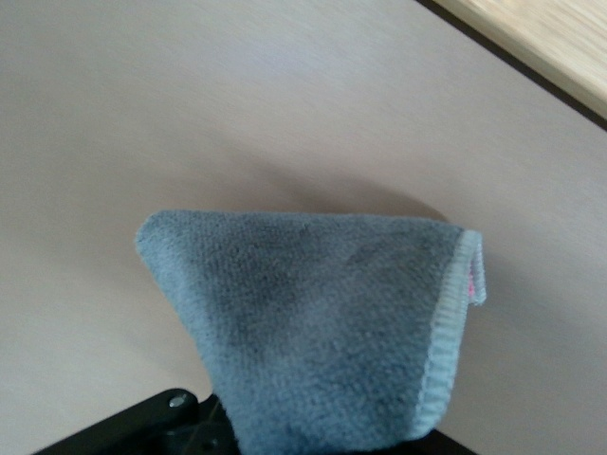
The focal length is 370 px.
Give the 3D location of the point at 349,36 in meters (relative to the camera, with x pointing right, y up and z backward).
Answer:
(0.017, 0.075, -0.143)

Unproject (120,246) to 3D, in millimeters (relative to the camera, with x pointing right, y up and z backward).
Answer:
(-92, -9, -182)

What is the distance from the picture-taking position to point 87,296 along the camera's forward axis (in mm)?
193

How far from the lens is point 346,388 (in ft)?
0.313

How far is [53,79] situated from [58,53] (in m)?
0.011

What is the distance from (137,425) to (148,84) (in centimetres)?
13.3

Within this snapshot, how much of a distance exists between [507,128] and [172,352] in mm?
191

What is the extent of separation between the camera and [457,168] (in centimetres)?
15.0

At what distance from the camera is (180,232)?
14.4cm

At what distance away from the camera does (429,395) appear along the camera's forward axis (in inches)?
3.72

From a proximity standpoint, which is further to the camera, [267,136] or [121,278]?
[121,278]

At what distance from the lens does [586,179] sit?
0.472ft

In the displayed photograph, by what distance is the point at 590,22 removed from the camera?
0.120 meters

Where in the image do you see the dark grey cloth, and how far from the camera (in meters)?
(323, 323), 0.112 meters

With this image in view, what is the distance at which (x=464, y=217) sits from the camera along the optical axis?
6.08 inches

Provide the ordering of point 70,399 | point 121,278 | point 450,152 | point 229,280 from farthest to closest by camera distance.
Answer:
point 70,399, point 121,278, point 450,152, point 229,280

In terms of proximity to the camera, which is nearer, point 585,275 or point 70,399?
point 585,275

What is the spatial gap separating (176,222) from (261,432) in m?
0.090
